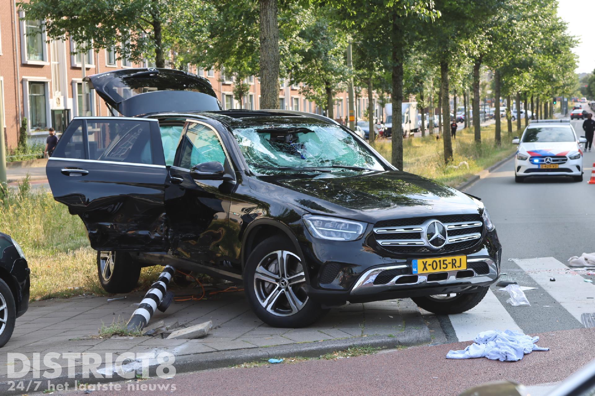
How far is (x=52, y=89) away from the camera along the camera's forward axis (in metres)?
40.0

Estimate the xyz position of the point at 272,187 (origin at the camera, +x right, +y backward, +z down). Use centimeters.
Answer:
(-21, -622, -9)

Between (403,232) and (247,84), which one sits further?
(247,84)

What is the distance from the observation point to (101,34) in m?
22.3

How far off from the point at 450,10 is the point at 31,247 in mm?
10983

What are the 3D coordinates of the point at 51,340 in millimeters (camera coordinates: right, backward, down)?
(-2006, -6012, 1164)

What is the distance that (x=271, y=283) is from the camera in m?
6.14

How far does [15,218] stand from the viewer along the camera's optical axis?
12477 millimetres

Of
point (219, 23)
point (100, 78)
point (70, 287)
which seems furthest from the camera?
point (219, 23)

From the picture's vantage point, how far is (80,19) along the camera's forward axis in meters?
21.9

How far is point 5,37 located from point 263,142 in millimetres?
33601

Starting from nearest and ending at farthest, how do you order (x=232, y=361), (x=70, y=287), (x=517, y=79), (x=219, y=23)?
(x=232, y=361) → (x=70, y=287) → (x=219, y=23) → (x=517, y=79)

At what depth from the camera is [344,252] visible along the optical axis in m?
5.65

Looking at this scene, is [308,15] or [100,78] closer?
[100,78]

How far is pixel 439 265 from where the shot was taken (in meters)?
5.82

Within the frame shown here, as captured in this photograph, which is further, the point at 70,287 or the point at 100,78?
the point at 100,78

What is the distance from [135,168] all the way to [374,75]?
48.5 ft

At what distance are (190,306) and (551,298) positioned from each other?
3.52m

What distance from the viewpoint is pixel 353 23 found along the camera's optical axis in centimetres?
1705

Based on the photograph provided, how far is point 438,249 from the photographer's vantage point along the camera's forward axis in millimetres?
5852

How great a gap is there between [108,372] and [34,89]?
1458 inches

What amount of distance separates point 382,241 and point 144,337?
2.06m

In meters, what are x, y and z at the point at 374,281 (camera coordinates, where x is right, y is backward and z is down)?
(0.59, -5.64, 0.64)
